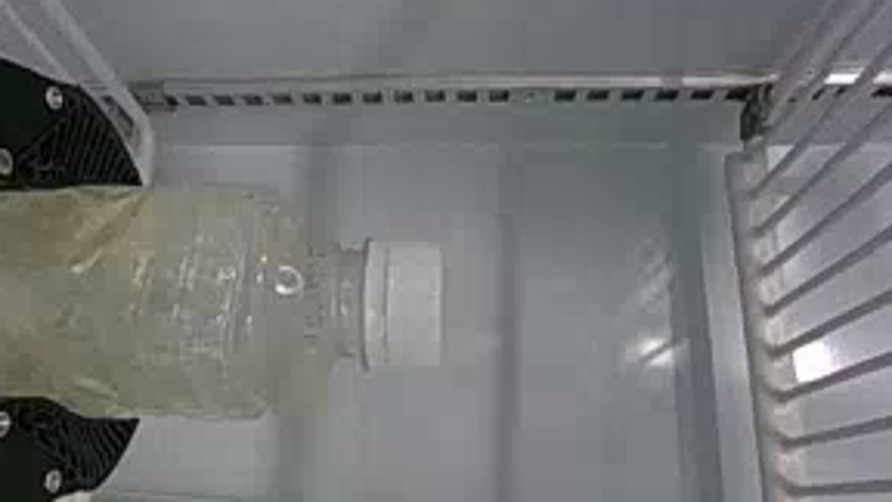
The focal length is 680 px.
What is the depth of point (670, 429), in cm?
28.6
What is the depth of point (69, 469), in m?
0.15
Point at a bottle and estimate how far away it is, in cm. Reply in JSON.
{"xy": [128, 302], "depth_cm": 14.1}
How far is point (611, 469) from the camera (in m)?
0.28
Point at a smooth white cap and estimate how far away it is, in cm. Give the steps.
Pixel: (401, 264)
Endpoints: (363, 303), (441, 303)
Apparent span = 441 - 363 = 78 px
Physical span ≈ 1.8 cm
Distance from the camera = focal length * physical span / apparent span = 680 * 1.8 / 78 = 15.7 cm
